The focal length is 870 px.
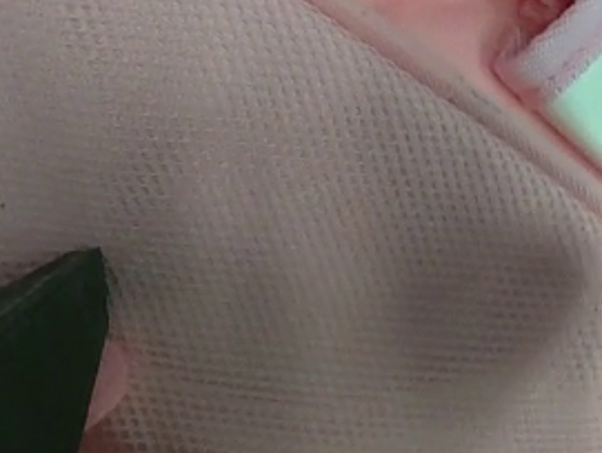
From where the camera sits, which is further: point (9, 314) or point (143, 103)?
point (143, 103)

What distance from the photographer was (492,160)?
0.484ft

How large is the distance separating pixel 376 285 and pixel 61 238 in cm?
5.3

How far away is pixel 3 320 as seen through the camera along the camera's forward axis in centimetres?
11.3

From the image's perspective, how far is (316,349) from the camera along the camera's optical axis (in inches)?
5.91

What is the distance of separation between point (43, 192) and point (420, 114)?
63 mm

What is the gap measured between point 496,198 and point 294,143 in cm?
3.6

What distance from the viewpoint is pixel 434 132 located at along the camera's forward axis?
0.477 ft

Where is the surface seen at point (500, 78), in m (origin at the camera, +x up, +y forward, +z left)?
(0.027, 0.158, -0.037)

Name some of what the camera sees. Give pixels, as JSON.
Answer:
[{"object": "pink mesh pocket", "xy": [181, 118]}]

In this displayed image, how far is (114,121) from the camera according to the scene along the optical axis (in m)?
0.139

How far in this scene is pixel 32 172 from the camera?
13.9 centimetres

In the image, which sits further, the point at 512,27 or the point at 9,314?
the point at 512,27

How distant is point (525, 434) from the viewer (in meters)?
0.160

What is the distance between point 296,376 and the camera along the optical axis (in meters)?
0.151

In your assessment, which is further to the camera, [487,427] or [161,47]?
[487,427]

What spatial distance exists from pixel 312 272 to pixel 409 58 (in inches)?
1.57

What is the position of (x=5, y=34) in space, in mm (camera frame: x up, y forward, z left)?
(30, 135, 46)
